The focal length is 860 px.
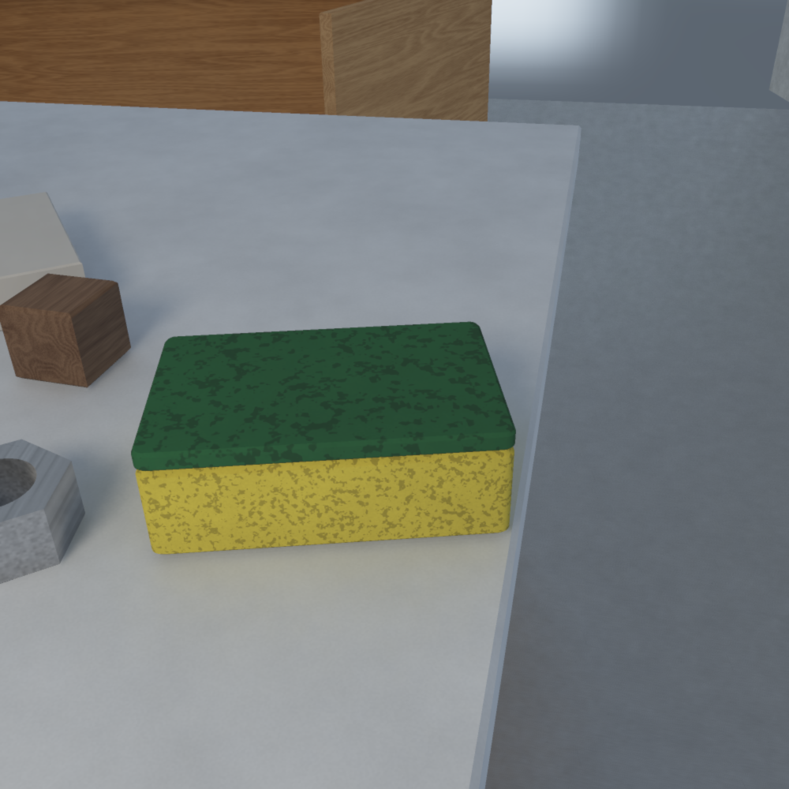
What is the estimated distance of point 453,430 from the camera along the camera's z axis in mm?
236

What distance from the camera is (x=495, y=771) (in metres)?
1.187

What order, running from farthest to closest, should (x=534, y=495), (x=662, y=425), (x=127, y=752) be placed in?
(x=662, y=425), (x=534, y=495), (x=127, y=752)

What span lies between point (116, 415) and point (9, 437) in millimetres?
36

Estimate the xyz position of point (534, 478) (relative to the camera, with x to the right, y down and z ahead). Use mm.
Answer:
(283, 170, 1741)

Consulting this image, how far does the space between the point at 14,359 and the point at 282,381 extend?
0.132 metres

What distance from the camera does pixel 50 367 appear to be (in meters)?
0.327

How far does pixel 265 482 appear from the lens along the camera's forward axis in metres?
0.236

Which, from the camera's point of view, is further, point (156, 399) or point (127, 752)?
point (156, 399)

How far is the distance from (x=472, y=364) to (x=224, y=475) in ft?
0.273

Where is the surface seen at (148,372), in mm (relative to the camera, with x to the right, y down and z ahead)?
(-97, -9, 338)

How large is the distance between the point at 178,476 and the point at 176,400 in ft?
0.091

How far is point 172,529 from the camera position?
242 mm

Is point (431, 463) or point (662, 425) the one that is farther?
point (662, 425)

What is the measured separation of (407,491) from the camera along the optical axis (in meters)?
0.241

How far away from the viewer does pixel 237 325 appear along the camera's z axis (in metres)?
0.371

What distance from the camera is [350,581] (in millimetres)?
239
